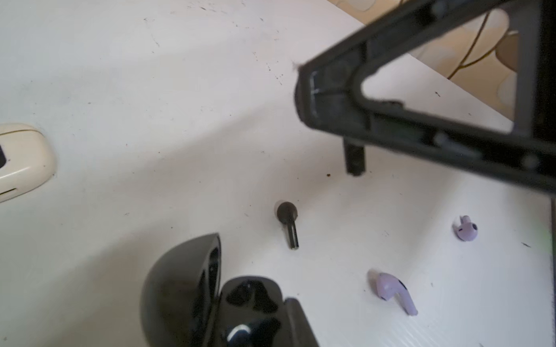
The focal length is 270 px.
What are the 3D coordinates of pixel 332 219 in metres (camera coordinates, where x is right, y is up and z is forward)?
(0.042, -0.034, 0.223)

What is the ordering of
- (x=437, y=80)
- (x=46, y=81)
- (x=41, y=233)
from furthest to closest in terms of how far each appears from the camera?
(x=437, y=80) > (x=46, y=81) > (x=41, y=233)

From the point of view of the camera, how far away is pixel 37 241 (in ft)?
0.45

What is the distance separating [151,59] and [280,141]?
0.16 m

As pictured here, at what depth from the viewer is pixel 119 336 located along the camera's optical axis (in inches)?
5.06

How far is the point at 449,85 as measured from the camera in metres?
0.49

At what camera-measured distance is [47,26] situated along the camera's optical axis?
239mm

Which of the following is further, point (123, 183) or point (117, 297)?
point (123, 183)

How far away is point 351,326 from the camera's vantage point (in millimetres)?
177

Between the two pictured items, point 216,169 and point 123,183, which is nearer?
point 123,183

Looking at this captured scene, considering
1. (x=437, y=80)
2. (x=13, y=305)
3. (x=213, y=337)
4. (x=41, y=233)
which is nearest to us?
(x=213, y=337)

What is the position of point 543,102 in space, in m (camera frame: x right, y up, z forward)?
(0.069, 0.018, 0.077)

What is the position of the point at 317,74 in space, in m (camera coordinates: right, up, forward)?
(0.009, 0.023, 0.067)

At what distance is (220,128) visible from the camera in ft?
0.78

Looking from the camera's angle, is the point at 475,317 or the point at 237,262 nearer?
the point at 237,262

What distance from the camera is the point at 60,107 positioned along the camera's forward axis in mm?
190

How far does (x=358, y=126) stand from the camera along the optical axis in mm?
67

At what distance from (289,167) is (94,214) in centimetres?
15.3

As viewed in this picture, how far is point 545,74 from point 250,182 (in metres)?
0.17

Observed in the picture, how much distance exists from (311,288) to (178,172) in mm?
122

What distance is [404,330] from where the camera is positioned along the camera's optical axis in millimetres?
189

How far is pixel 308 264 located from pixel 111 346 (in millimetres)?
123

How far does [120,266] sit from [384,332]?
169 mm
